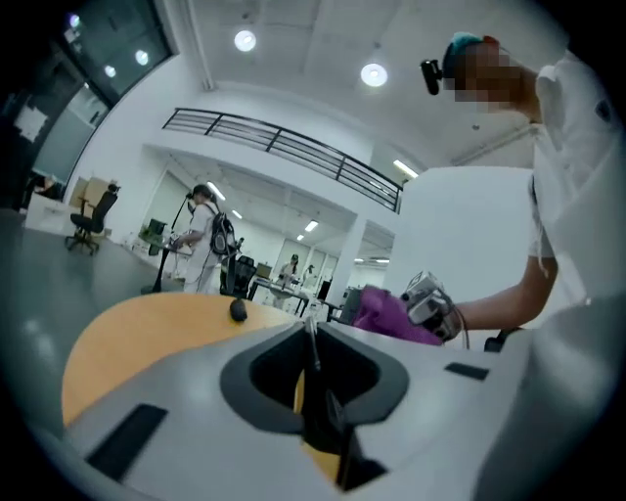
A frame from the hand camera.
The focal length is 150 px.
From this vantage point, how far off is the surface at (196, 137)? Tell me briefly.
The surface at (196, 137) sits 2.16 metres from the camera.
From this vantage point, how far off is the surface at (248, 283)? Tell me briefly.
The surface at (248, 283) sits 2.84 metres from the camera.
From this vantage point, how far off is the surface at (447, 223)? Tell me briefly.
The surface at (447, 223) sits 1.74 metres from the camera.
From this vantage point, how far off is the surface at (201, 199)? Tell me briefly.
The surface at (201, 199) sits 1.28 metres from the camera.
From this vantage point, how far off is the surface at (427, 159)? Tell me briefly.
The surface at (427, 159) sits 3.18 metres from the camera.
